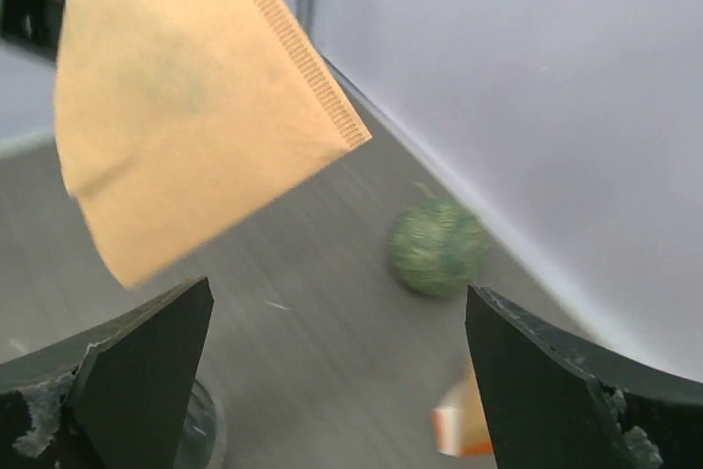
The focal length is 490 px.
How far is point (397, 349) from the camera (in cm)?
59.0
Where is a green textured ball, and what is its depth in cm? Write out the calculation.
Location: (439, 240)
Endpoints: (415, 291), (458, 204)
Span in the image = √((458 - 415)² + (291 - 204)²) = 97 px
Real span ≈ 11.7 cm
Depth = focal length · real span / span in the image = 490 · 11.7 / 97 = 59.1 cm
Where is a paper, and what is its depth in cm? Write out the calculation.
Location: (200, 107)
Endpoints: (58, 146), (284, 4)
Span in the image = √((284 - 58)² + (146 - 4)²) = 267 px
Real span ≈ 9.9 cm
Depth = focal length · real span / span in the image = 490 · 9.9 / 267 = 18.2 cm
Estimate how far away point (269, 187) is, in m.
0.178
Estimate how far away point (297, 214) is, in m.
0.694
